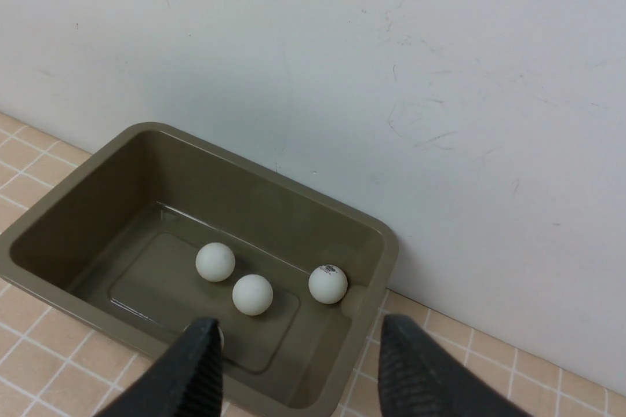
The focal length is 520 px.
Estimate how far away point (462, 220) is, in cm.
48.5
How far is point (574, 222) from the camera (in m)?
0.441
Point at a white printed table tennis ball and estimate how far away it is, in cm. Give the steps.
Location: (253, 290)
Opposite edges: (252, 274), (252, 315)
Size in pixels = 315 - 274 = 41 px
True size ≈ 3.9 cm
Depth = focal length × true size / size in pixels = 520 × 3.9 / 41 = 49.5 cm
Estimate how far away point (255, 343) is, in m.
0.507
